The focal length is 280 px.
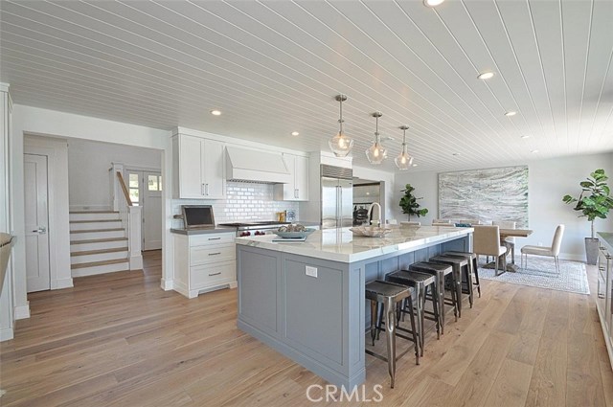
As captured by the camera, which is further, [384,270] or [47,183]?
[47,183]

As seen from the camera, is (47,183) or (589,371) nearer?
(589,371)

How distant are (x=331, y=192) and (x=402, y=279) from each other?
361cm

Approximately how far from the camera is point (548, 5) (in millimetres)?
1549

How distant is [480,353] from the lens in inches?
93.0

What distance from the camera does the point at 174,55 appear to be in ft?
6.86

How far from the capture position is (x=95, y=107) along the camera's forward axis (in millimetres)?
3174

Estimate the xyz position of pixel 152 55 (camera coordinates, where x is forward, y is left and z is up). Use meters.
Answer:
(2.09, 1.13, 1.09)

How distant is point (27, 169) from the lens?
13.0ft

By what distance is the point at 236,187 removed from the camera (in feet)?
16.3

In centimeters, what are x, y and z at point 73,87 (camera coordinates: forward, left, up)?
(265, 218, 108)

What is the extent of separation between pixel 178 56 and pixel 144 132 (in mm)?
2252

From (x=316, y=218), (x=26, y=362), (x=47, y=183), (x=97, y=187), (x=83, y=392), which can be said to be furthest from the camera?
(x=97, y=187)

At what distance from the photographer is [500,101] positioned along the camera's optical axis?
300cm

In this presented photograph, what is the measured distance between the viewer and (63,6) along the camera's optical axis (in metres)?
1.58

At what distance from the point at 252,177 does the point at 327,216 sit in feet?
6.17

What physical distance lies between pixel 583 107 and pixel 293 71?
3304mm

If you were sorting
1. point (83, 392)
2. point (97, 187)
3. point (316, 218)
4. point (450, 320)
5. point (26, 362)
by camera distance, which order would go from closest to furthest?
point (83, 392) → point (26, 362) → point (450, 320) → point (316, 218) → point (97, 187)

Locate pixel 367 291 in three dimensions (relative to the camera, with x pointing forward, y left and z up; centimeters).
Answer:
(212, -45, -66)

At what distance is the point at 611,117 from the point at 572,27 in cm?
278

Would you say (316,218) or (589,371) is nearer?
(589,371)

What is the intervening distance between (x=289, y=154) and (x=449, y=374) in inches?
170

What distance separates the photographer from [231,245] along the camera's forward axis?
14.1 feet
